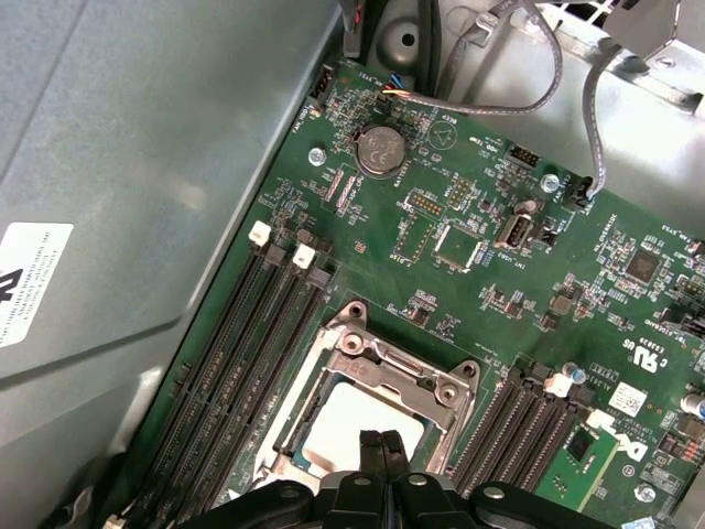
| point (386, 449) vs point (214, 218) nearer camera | Point (386, 449). |
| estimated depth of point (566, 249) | 7 in. |
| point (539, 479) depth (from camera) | 7 in. |
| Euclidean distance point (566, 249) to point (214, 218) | 6 in. |
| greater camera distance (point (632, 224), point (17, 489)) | Point (632, 224). |
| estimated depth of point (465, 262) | 7 in. |
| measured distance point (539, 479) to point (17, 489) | 8 in. |
